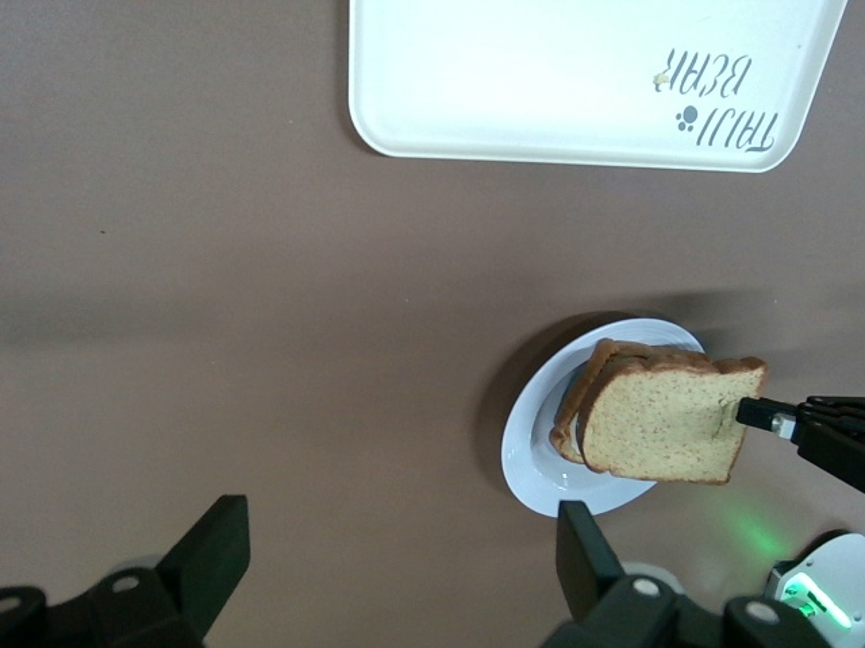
### Relative to where the hand is now, is the plate at (x=665, y=84) left or right?
right

### I need the approach-axis distance from the fingertips to the plate at (x=665, y=84). (Unit: mm)
252mm

### Along the line the hand is pointing, how far ahead of the fingertips does the slice at (x=656, y=415) lie? (Unit: mm)
277mm

